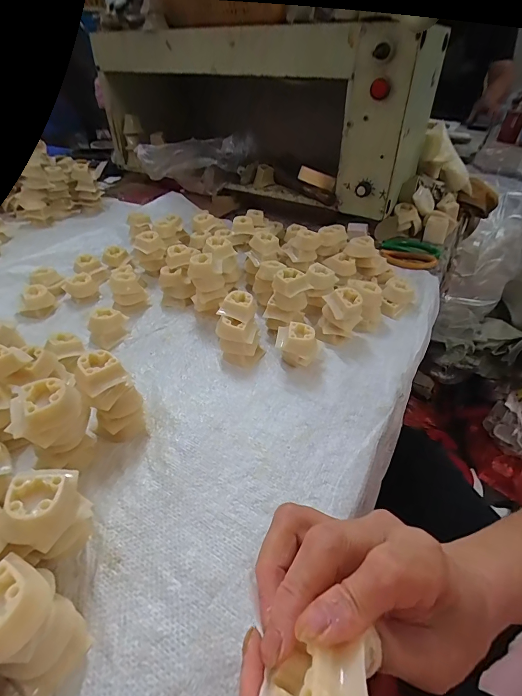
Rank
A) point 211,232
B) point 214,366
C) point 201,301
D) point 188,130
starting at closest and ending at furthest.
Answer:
1. point 214,366
2. point 201,301
3. point 211,232
4. point 188,130

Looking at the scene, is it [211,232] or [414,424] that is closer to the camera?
[211,232]

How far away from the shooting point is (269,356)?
0.444 meters

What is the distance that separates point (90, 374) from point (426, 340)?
1.338ft

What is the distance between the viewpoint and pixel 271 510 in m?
0.301

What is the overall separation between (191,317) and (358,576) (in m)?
0.411

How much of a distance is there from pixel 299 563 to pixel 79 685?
0.176m

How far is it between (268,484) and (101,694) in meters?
0.166

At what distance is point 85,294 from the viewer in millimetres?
531

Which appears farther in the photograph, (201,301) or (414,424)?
(414,424)

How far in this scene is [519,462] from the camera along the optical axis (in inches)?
41.85

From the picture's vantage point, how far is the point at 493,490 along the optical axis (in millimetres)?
1101

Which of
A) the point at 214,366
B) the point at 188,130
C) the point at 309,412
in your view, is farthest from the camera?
the point at 188,130

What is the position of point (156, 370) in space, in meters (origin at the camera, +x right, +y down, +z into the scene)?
(-0.120, 0.026, 0.425)

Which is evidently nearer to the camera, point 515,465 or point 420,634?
point 420,634

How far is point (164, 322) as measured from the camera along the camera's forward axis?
499mm

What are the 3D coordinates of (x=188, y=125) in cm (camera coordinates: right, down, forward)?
(-19.4, -60.0, 99.8)

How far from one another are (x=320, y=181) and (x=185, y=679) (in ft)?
2.402

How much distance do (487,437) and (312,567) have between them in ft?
3.990

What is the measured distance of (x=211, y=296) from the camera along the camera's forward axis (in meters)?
0.486

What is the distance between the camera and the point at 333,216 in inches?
29.36

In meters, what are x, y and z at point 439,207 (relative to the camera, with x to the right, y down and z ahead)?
(0.354, -0.278, 0.731)

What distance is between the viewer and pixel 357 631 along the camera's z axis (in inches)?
5.29
